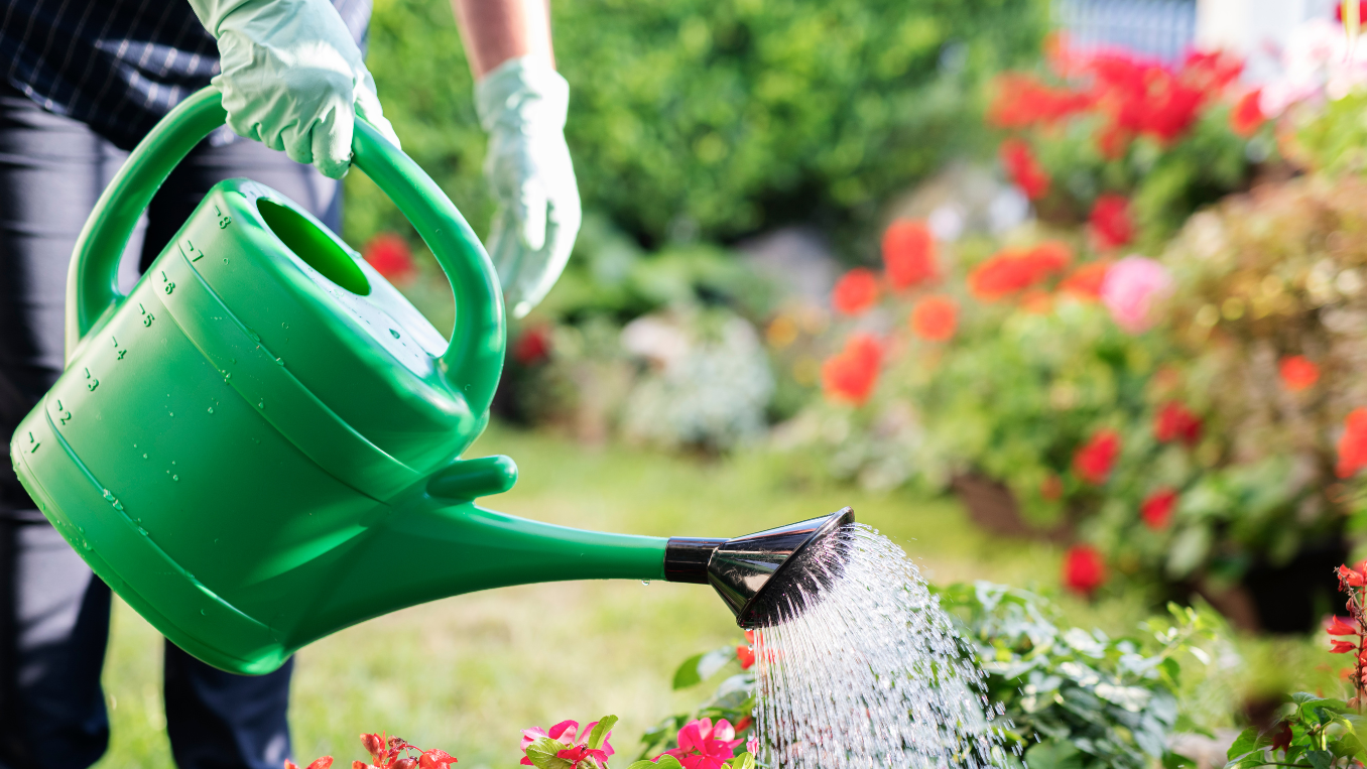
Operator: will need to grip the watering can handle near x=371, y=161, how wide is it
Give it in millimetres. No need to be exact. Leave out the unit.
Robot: 268
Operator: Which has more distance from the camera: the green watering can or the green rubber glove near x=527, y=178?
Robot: green rubber glove
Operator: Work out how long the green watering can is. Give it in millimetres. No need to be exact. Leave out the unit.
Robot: 515
